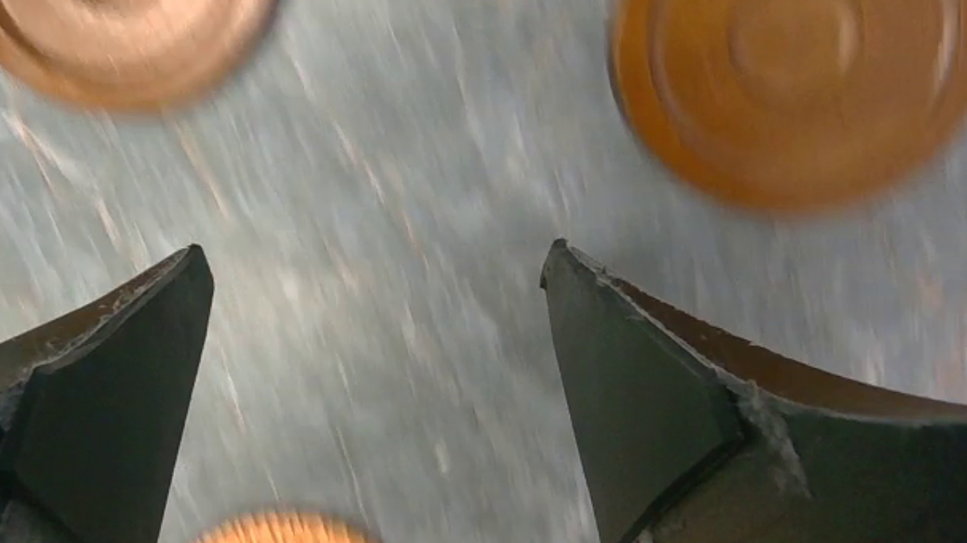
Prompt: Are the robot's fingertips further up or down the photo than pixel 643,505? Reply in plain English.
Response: The robot's fingertips are further up in the photo.

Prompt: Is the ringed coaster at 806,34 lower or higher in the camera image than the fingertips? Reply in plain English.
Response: In the camera image, the ringed coaster at 806,34 appears higher than the fingertips.

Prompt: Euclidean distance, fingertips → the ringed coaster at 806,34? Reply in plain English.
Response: From the end effector fingertips to the ringed coaster at 806,34 it is 0.16 m.

